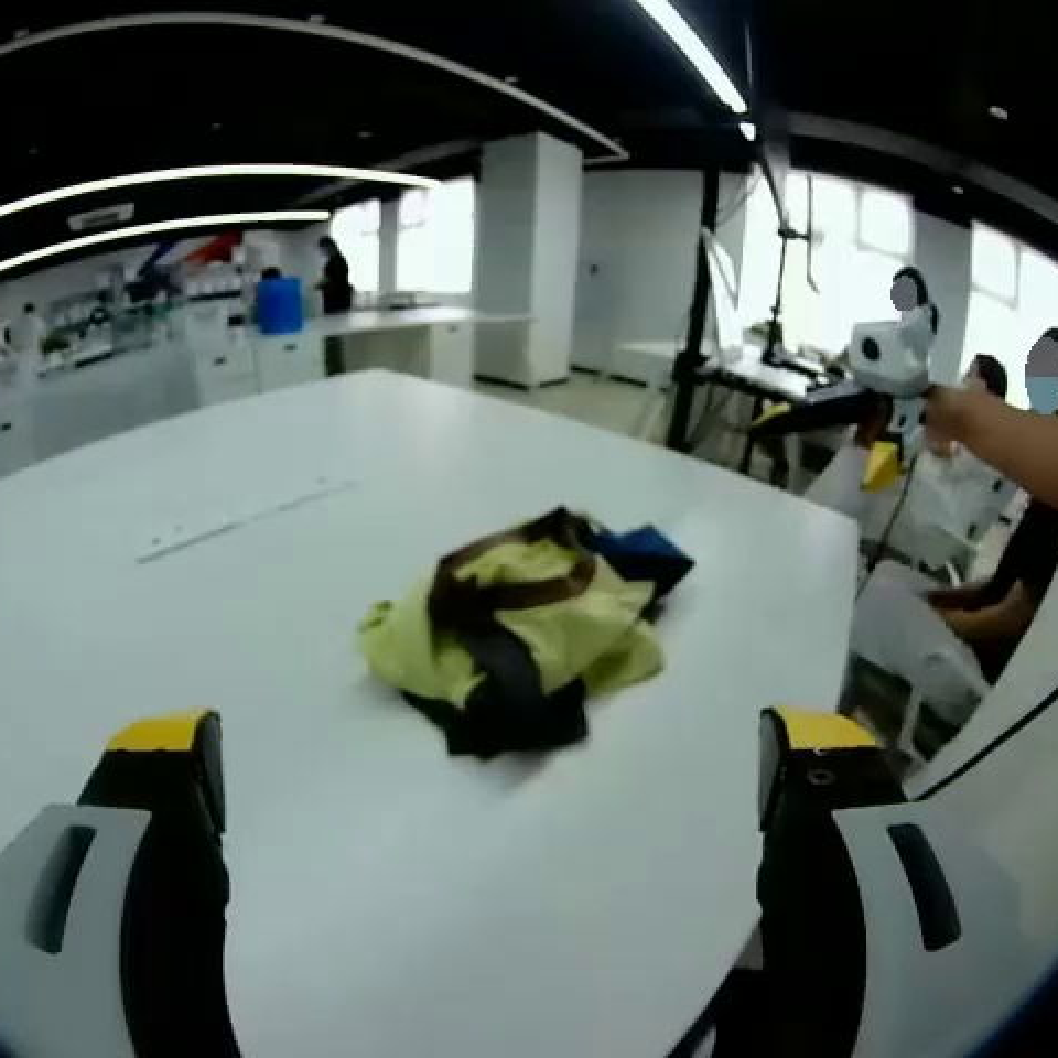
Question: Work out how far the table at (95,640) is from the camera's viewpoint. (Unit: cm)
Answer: about 29.2 centimeters

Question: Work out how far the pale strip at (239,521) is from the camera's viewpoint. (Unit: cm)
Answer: about 47.3 centimeters

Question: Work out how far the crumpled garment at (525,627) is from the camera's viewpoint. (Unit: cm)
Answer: about 28.7 centimeters

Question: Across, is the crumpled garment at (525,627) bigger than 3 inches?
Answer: yes

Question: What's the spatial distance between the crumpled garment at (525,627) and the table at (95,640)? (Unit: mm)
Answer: about 368 millimeters

